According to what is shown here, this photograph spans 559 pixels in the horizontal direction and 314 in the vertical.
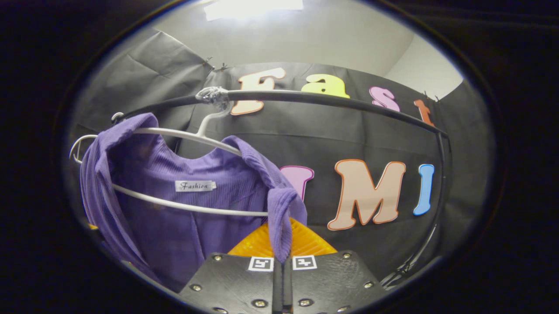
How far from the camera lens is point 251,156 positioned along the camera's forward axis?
6.48 inches

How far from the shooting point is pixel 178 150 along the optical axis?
0.544m

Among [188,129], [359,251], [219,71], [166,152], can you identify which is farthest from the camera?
[219,71]

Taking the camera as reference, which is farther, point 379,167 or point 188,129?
point 188,129

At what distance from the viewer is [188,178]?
0.512 feet

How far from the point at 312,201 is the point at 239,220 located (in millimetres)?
336

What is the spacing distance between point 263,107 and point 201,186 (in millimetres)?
528

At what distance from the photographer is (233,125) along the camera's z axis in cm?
58.0

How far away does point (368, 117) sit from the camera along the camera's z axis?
51.1cm

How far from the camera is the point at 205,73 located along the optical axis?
667mm

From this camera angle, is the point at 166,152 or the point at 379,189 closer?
the point at 166,152

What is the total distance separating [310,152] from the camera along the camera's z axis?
496 mm

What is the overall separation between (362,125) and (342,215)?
417 millimetres

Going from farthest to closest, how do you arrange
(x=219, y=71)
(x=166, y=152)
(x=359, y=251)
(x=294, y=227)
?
(x=219, y=71) > (x=359, y=251) > (x=166, y=152) > (x=294, y=227)

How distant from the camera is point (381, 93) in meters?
0.548

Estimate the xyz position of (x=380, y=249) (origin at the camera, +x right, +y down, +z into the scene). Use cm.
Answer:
(43.9, 44.3, 37.2)

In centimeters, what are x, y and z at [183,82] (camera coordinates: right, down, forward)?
(-52.5, -47.9, 50.7)

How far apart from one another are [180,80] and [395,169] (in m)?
1.131

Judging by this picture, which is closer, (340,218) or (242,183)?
(242,183)

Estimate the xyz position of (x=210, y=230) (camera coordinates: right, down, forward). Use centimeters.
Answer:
(-9.4, 10.8, 15.1)

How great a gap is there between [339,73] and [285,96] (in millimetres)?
739

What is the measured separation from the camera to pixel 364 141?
47.9 cm

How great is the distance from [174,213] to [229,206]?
0.264 feet
